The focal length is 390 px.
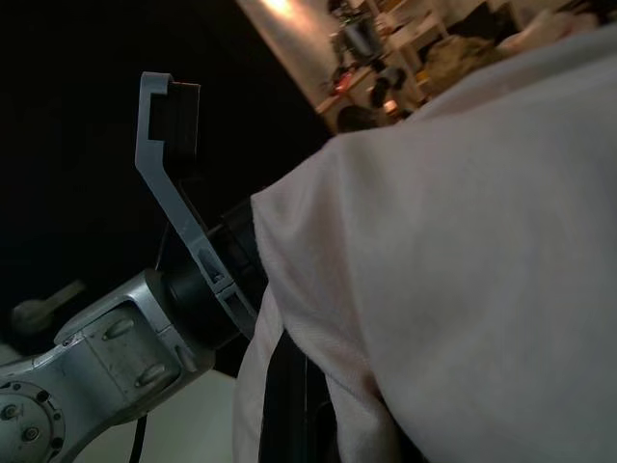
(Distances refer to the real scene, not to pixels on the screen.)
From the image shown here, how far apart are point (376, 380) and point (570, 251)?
4.0 centimetres

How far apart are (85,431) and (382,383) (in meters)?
0.157

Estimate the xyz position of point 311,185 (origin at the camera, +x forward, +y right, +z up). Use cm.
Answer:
(6.9, 0.1, 0.7)

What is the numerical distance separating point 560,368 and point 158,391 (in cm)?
15.2

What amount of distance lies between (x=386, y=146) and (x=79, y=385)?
16.4 cm

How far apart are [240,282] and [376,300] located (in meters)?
0.100

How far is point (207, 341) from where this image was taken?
0.552 ft

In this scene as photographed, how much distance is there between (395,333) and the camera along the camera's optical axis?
6.2 cm

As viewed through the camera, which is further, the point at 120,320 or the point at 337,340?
the point at 120,320

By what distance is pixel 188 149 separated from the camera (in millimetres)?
154

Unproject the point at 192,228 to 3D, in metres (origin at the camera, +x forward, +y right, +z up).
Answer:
(0.153, -0.046, 0.000)

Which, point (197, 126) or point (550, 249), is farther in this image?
point (197, 126)

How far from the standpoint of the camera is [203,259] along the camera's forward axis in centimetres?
15.6

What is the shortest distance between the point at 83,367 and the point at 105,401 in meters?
0.017

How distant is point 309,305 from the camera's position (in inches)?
2.68

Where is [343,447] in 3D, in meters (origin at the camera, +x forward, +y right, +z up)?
(0.061, 0.006, -0.035)

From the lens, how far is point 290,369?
0.069 metres

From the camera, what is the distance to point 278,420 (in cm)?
6.2

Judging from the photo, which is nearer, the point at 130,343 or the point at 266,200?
the point at 266,200

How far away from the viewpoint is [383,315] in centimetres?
6.2

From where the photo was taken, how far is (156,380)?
0.162 m
